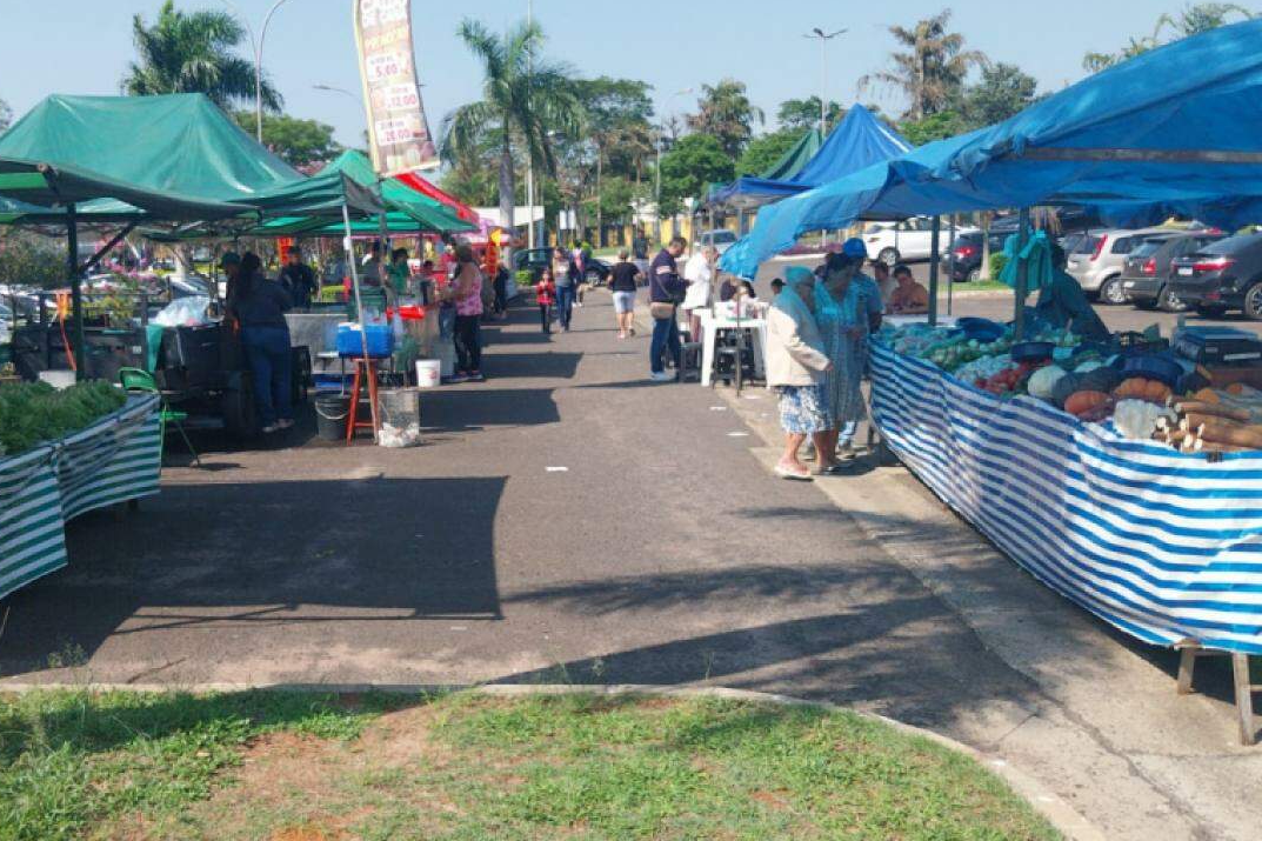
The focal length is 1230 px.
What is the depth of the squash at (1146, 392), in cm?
682.8
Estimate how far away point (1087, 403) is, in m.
6.793
